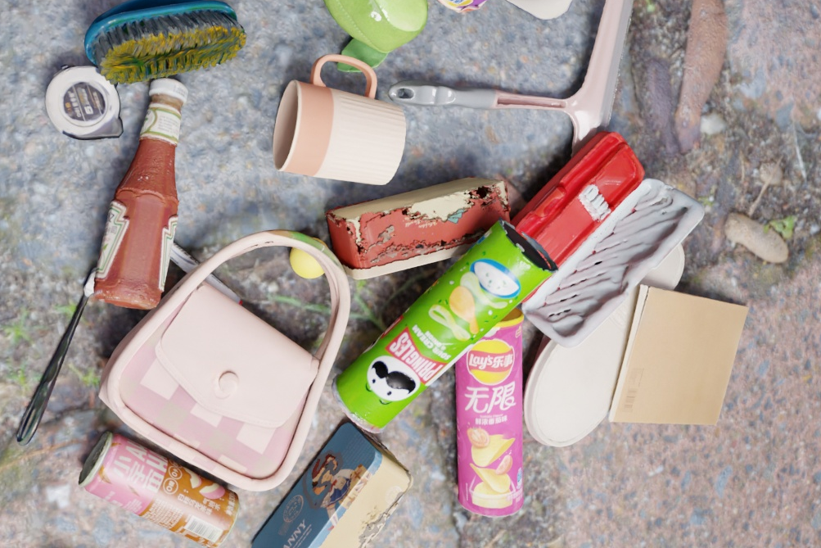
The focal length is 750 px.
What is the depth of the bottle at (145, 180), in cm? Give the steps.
Edge pixels: (178, 81), (121, 306)
True size across the line of sight ≈ 20.7 cm
Apparent size = √((178 − 121)² + (306 − 81)²) = 232 px
Distance = focal length × true size ÷ apparent size = 750 × 20.7 ÷ 232 = 66.9 cm
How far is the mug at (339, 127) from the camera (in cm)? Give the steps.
Edge pixels: (274, 124), (406, 124)
True size across the line of sight ≈ 12.4 cm
Apparent size = 406 − 274 = 132 px
Distance = focal length × true size ÷ apparent size = 750 × 12.4 ÷ 132 = 70.5 cm
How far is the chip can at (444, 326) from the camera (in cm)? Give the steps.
Edge pixels: (347, 416), (533, 238)
True size across the line of sight ≈ 24.4 cm
Apparent size = √((533 − 347)² + (416 − 238)²) = 257 px
Distance = focal length × true size ÷ apparent size = 750 × 24.4 ÷ 257 = 71.2 cm
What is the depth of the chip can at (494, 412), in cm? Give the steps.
Edge pixels: (498, 322), (496, 517)
True size across the line of sight ≈ 20.2 cm
Apparent size = √((498 − 496)² + (517 − 322)²) = 195 px
Distance = focal length × true size ÷ apparent size = 750 × 20.2 ÷ 195 = 77.7 cm
